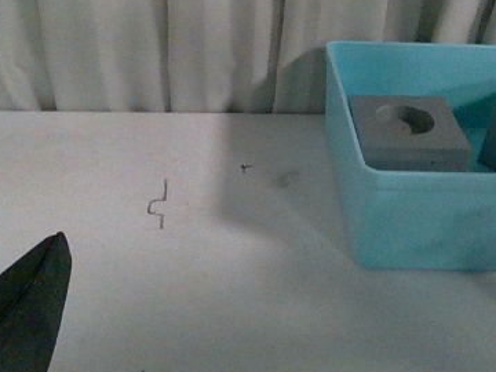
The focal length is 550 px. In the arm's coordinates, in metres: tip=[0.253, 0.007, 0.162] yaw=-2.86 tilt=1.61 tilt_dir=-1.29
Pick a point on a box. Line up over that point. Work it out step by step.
Box: at (452, 222)
Spot straight below the gripper: below the picture
Gap right in the picture ≈ 0.162 m
Gap up in the picture ≈ 0.249 m
Picture right, in the arm's axes = (cos(yaw), sin(yaw)) = (cos(-2.86), sin(-2.86)) = (-0.961, -0.278)
Picture up, in the arm's axes = (-sin(yaw), cos(yaw)) = (0.278, -0.961)
Move = gap right × picture right + gap up × picture up = 0.162 × (-0.961, -0.278) + 0.249 × (0.278, -0.961) = (-0.086, -0.284) m
New position = tip + move = (0.253, 0.007) + (-0.086, -0.284) = (0.167, -0.277) m
Length of the move = √((-0.086)² + (-0.284)²) = 0.297 m
Lined up before moving (within 0.02 m)? 0.297 ≥ 0.02, so no
